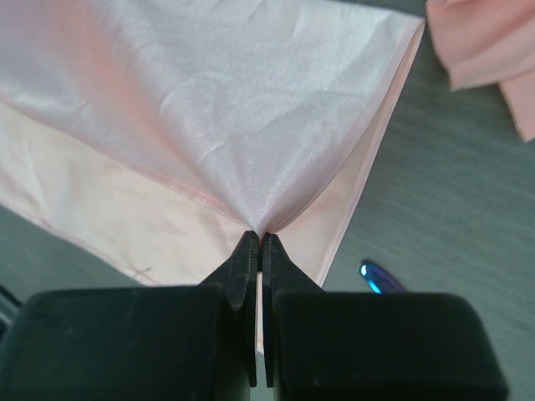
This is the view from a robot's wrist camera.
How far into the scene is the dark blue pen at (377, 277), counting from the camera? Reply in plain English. The depth of the dark blue pen at (377, 277) is 25 cm.
